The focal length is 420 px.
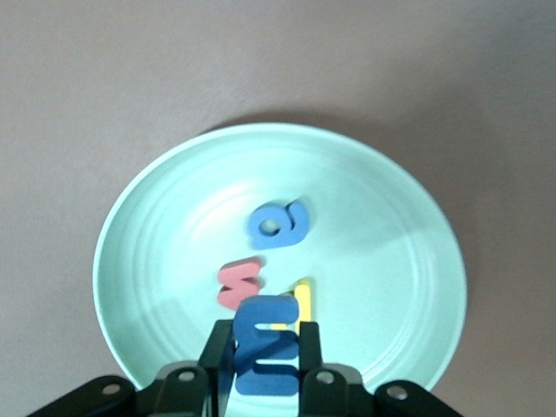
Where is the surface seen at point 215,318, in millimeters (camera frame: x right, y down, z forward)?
(-38, 67, 257)

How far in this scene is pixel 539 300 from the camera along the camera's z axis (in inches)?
9.44

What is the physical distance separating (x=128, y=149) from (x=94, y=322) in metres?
0.118

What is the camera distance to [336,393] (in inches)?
4.36

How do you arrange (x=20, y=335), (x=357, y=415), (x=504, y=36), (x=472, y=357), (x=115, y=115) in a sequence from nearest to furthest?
(x=357, y=415), (x=504, y=36), (x=115, y=115), (x=472, y=357), (x=20, y=335)

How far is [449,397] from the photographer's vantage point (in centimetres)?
26.7

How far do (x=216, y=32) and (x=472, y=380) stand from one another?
0.839 feet

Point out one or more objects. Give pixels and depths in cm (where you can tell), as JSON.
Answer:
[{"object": "green plate", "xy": [397, 215], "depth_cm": 21.8}, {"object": "yellow letter", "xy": [305, 298]}]

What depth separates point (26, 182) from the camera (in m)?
0.245

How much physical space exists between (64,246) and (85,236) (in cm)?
1.7

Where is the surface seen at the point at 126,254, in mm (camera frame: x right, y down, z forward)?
(-85, 26, 237)

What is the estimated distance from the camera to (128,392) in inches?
4.39

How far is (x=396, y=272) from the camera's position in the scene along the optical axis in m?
0.233

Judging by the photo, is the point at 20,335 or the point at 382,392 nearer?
the point at 382,392

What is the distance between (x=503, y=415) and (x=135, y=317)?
242mm

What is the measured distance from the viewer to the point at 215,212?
235mm

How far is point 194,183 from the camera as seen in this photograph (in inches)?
8.91

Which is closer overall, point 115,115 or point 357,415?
point 357,415
